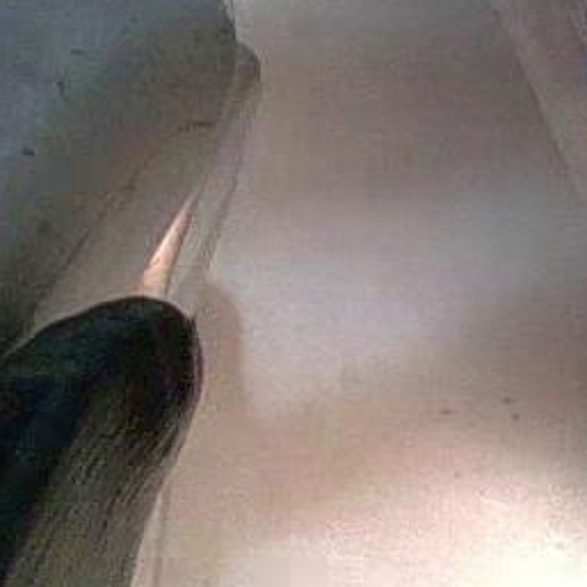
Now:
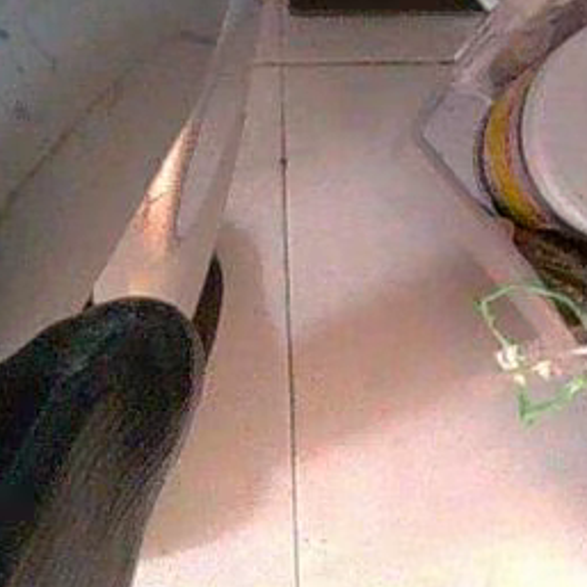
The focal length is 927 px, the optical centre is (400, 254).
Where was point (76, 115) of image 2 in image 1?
moved
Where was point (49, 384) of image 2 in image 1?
on the gripper
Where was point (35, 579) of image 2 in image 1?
on the gripper
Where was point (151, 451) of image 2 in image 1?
on the gripper
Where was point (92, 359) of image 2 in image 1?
on the gripper
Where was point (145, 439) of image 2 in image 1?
on the gripper
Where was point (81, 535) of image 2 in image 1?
on the gripper
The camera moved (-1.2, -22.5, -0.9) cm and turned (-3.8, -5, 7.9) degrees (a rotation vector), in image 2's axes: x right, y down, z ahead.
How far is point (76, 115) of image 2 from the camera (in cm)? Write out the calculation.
Match in image 1: it moved, so can't triangulate
Depth by eye ~ 12.0 cm
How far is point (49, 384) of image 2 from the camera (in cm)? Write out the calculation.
Match in image 1: it moves with the camera, so can't triangulate
Depth by eye ~ 7.3 cm
